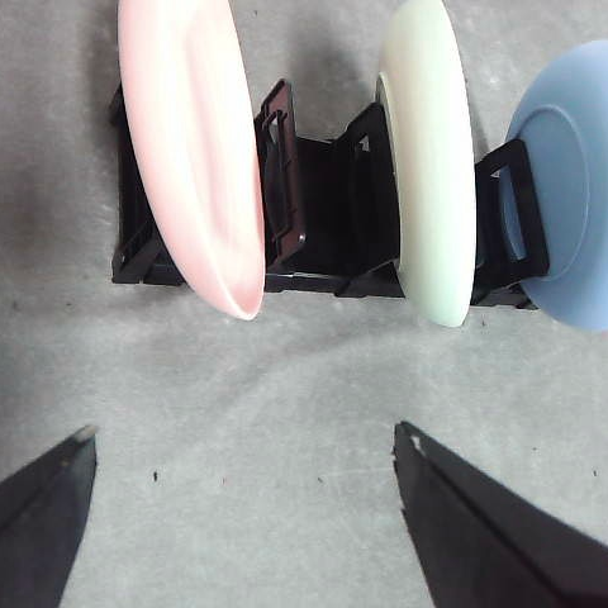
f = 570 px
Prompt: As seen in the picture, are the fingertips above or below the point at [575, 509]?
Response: The fingertips appear above the point at [575, 509] in the picture.

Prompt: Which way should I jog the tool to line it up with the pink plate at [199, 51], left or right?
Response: left

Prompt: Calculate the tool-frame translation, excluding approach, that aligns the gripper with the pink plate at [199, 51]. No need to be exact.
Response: Shift 0.03 m left and 0.09 m up.

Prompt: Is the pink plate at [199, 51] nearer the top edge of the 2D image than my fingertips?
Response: Yes.

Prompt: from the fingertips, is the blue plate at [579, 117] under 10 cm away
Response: no

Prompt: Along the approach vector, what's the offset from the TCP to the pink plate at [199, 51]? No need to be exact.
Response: About 0.26 m along the axis.

